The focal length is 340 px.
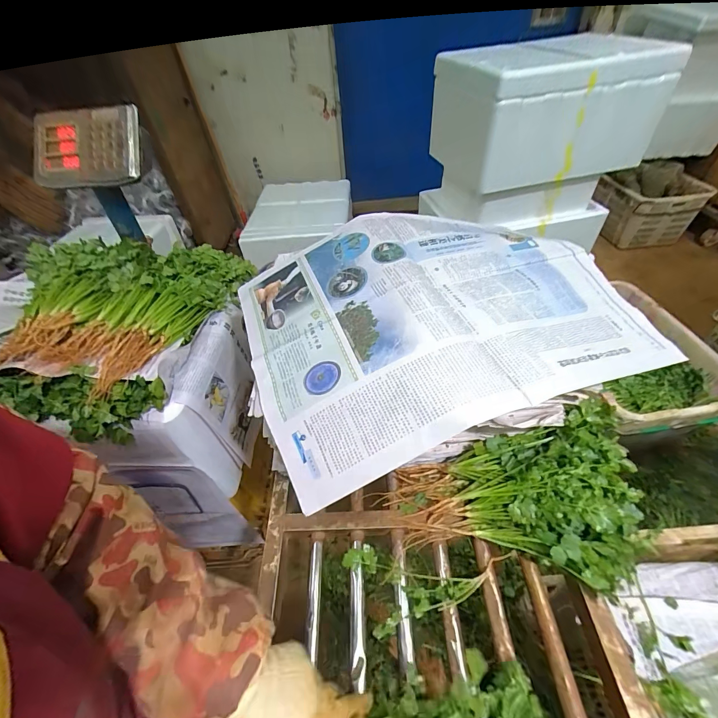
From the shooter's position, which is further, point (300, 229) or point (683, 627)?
point (300, 229)

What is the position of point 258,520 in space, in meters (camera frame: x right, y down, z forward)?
(-0.334, 0.536, 1.142)

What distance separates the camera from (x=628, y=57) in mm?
1152

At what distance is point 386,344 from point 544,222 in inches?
51.95

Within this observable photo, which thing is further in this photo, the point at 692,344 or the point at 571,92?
the point at 692,344

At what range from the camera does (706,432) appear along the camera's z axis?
5.067ft

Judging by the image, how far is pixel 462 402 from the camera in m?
0.34

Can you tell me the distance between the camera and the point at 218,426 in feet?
1.99

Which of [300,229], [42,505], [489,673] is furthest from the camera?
[300,229]

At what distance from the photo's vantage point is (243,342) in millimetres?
727

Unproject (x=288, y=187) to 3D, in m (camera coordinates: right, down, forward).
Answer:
(-0.526, -1.278, 2.564)

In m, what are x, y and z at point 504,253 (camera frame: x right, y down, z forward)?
(0.223, -0.161, 0.527)

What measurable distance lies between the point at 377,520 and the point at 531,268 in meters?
0.44

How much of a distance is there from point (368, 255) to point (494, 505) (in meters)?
0.40

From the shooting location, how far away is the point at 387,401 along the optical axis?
14.16 inches

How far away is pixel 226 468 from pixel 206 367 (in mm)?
219

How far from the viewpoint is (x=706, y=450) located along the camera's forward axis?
1450 millimetres

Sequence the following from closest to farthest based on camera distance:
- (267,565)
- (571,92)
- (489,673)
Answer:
(489,673) → (267,565) → (571,92)

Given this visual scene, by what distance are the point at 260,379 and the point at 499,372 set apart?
0.28m

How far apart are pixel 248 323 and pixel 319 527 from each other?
1.054ft

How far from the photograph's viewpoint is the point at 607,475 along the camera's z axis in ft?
1.54

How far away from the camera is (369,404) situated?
364 millimetres

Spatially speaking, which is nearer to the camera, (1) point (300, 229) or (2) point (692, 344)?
(2) point (692, 344)
